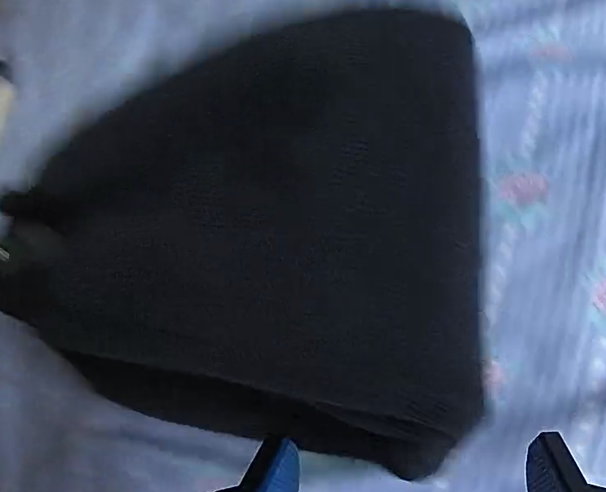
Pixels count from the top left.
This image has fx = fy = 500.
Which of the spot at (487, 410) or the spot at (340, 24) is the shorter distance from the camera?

The spot at (487, 410).

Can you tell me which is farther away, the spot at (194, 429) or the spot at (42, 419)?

The spot at (42, 419).

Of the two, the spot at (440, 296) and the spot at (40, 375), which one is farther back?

The spot at (40, 375).

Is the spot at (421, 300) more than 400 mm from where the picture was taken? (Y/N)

N.

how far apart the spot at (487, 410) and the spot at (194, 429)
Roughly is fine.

Around 145 mm.

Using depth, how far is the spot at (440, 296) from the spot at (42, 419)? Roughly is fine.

Around 272 mm.

